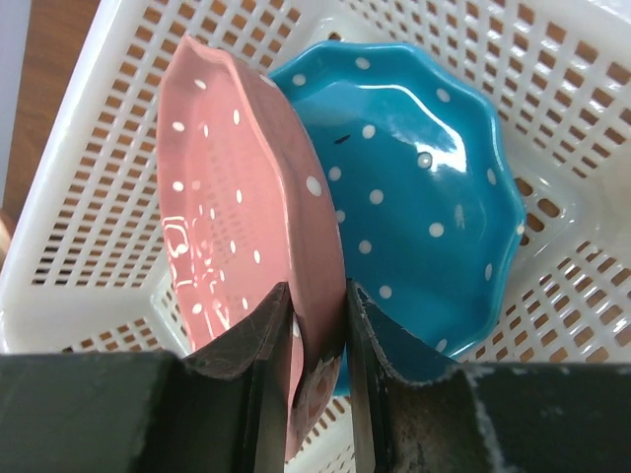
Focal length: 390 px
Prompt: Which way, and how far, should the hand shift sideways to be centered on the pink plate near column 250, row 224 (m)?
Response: From here, 0.034 m to the left.

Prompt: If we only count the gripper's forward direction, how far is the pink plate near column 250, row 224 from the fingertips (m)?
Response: Roughly 0.046 m ahead of the tips.

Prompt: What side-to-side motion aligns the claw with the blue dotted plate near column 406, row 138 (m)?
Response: From here, 0.044 m to the right.

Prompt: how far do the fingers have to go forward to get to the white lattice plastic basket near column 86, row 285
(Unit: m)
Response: Roughly 0.081 m ahead of the tips.

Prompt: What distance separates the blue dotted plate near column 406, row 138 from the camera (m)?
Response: About 0.200 m from the camera.

